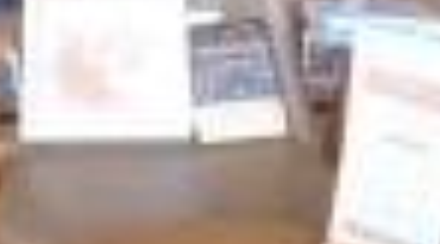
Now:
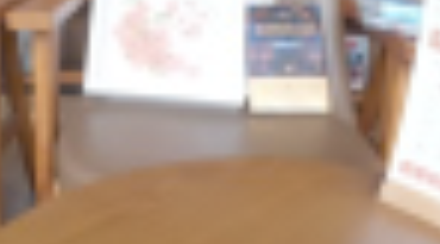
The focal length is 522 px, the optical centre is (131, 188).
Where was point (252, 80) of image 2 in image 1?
[200, 108]
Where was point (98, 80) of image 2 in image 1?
[35, 126]
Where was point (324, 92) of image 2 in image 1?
[279, 113]
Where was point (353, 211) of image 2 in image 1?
out of view
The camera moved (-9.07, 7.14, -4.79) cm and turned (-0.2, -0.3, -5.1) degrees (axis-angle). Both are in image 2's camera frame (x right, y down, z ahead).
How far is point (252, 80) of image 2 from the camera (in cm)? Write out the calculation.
In image 1: (200, 108)
Lens distortion: too large to triangulate
Estimated depth ≈ 93.5 cm
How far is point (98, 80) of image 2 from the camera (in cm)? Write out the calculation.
In image 1: (35, 126)
Lens distortion: small
Without the rotation = (35, 126) rotated by (0.2, 0.3, 5.1) degrees = (44, 116)
Disparity in x = 44 - 98 = -54 px
Pixels from centre = 44 - 131 = -87 px
Depth = (focal length · move right - pixels from centre · move ahead) / disparity = (522 · (-9.07) - (-87) · (-4.79)) / (-54) = (-4734.54 - 416.73) / (-54) = -5151.27 / (-54) = 95.4 cm
